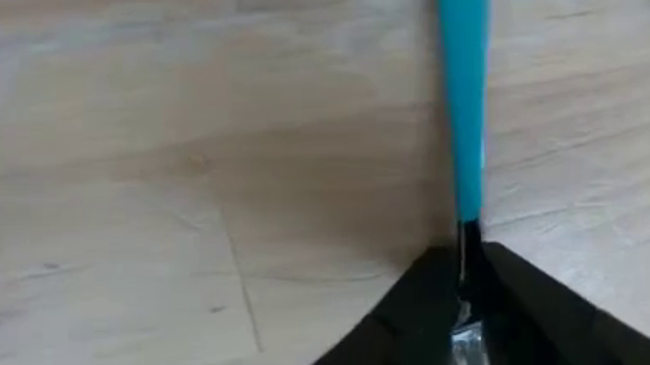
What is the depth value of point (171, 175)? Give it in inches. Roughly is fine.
3 inches.
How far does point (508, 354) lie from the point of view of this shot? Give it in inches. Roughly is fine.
3 inches.
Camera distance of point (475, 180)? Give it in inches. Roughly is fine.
3 inches.
